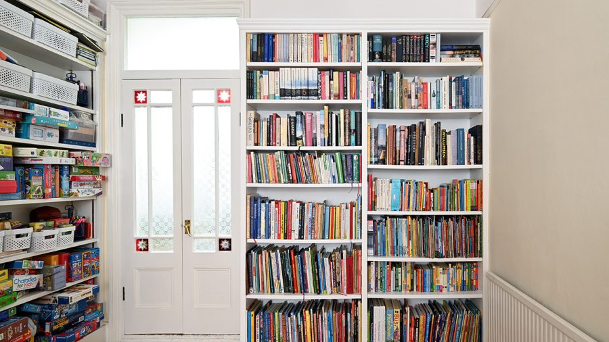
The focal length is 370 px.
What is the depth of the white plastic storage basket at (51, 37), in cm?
246.5
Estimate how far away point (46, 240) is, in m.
2.398
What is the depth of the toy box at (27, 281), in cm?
226.2
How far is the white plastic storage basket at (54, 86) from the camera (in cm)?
247.3
